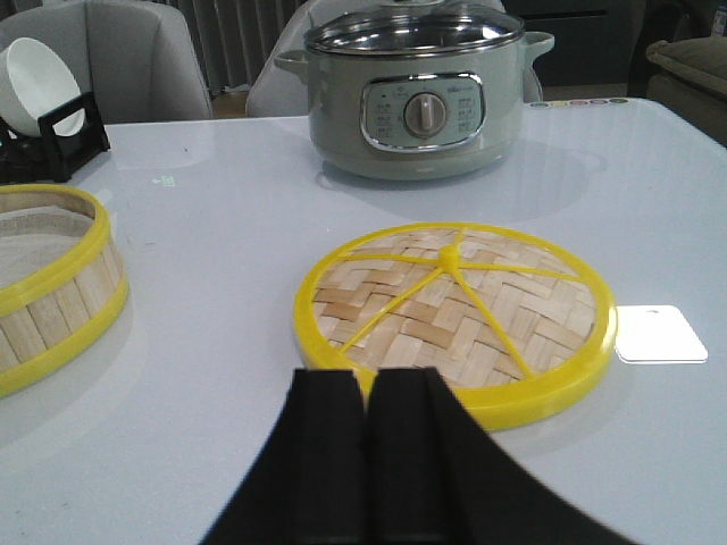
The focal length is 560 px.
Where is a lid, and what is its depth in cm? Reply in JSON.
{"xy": [491, 305], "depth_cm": 35.1}
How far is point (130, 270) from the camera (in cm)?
48.8
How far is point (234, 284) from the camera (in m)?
0.458
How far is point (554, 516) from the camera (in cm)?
6.9
